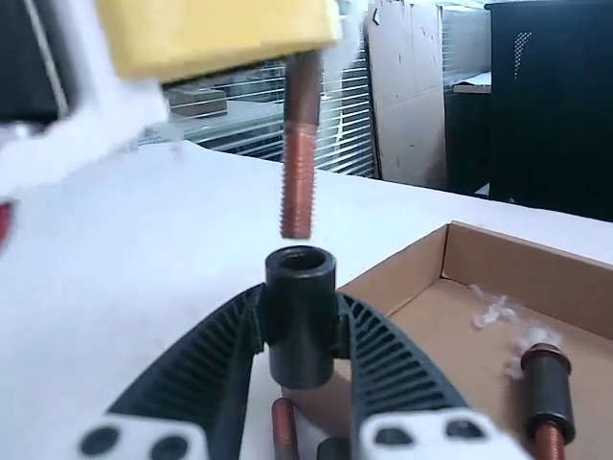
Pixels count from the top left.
Measured across, the black cylindrical sleeve comes to 0.8 inches.
The span of the black cylindrical sleeve along its longest direction is 1.5 inches.
The distance from the camera to the black cylindrical sleeve comes out to 4.2 inches.
